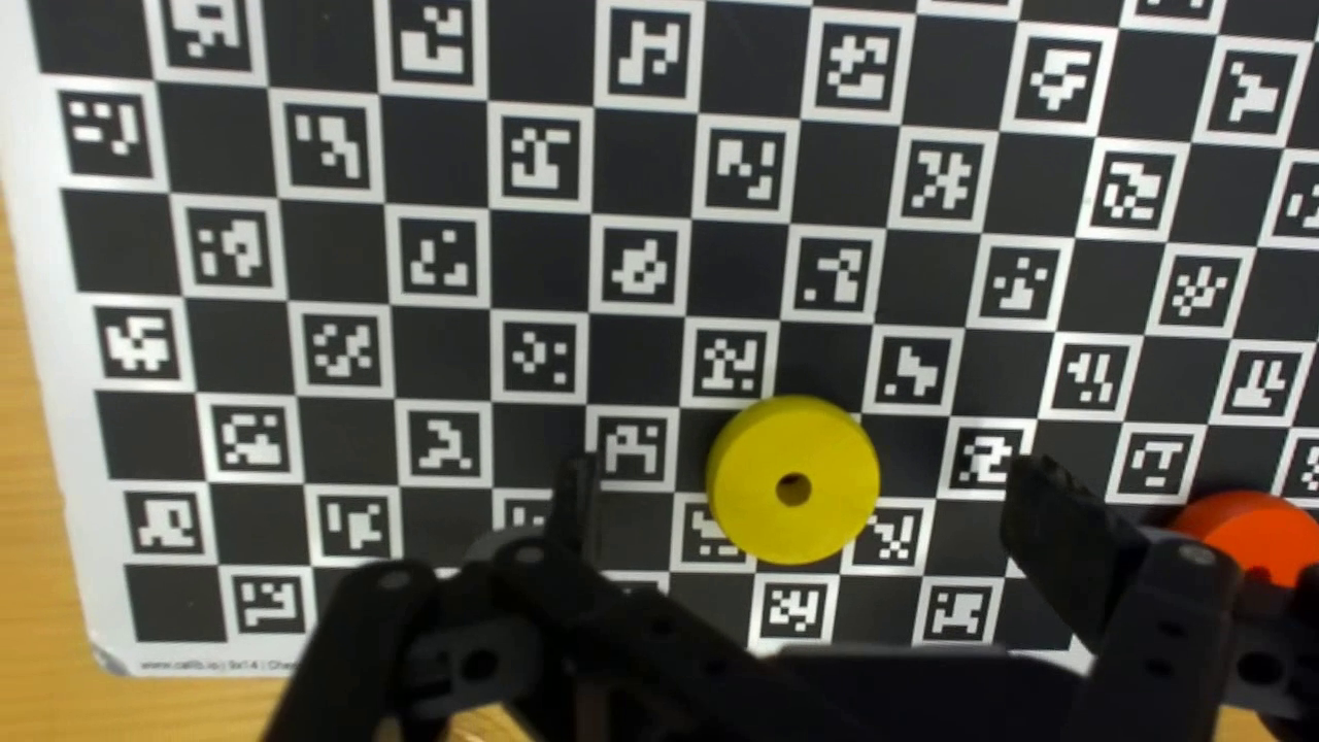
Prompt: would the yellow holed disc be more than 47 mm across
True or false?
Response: False

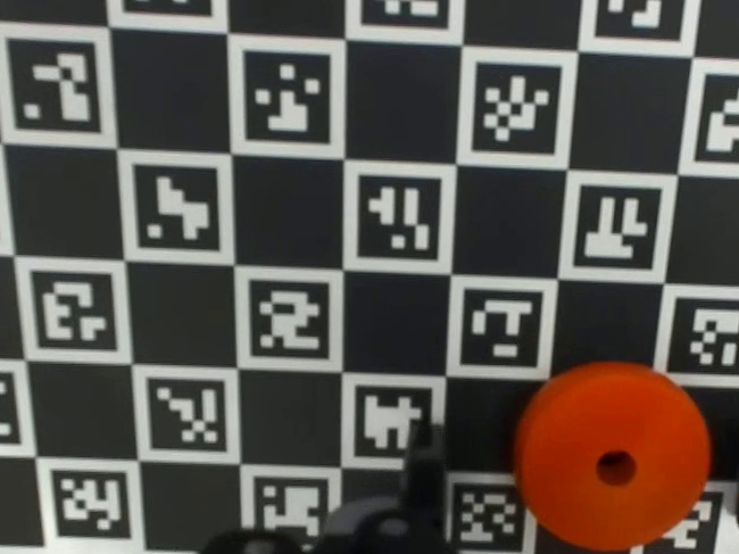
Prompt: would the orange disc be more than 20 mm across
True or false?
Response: True

